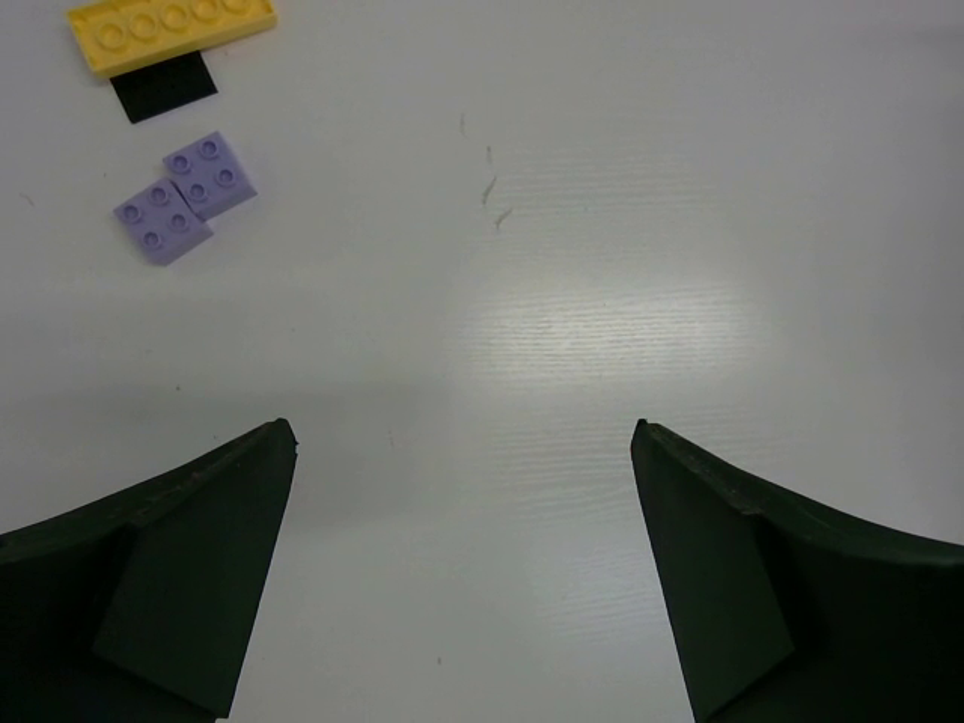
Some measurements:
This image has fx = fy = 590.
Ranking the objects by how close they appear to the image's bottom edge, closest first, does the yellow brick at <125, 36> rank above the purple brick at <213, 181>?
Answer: No
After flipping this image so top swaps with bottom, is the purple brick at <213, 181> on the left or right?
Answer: Left
